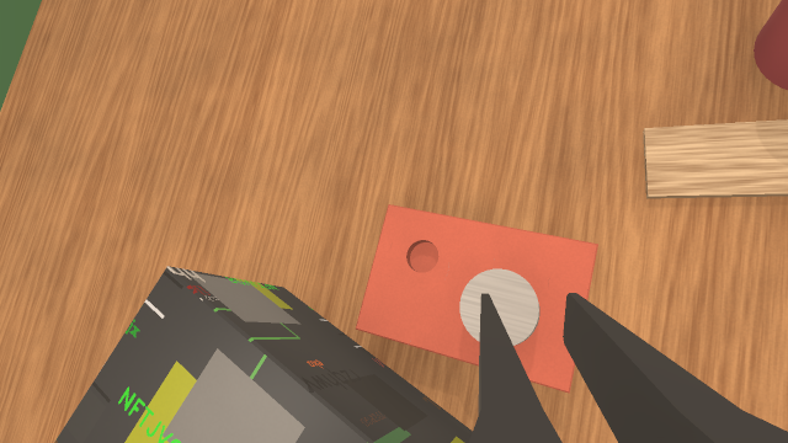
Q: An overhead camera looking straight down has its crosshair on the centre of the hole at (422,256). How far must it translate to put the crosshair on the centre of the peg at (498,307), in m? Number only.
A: 0.034
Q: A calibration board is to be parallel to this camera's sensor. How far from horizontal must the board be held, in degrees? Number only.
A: 22
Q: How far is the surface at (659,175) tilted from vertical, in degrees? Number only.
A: 90
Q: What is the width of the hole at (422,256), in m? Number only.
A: 0.012
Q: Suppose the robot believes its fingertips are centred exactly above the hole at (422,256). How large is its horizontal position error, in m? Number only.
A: 0.043
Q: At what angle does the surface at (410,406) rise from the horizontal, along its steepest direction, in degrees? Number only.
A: 90
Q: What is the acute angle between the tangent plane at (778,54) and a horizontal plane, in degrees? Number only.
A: 90
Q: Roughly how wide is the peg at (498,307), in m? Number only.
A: 0.025
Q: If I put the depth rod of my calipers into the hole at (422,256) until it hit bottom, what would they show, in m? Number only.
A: 0.005
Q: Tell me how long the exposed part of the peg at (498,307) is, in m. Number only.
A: 0.013
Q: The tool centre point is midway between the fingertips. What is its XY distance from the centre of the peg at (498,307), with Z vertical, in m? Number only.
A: 0.010
